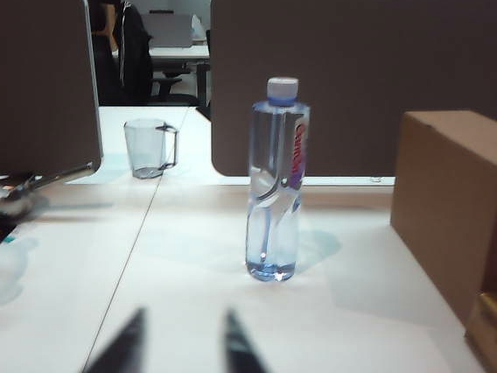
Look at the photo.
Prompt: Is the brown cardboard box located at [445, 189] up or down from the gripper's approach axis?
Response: Down

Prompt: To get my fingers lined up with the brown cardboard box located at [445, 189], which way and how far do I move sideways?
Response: 24.9 centimetres to the right

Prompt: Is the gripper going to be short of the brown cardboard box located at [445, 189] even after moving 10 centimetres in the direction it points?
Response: Yes

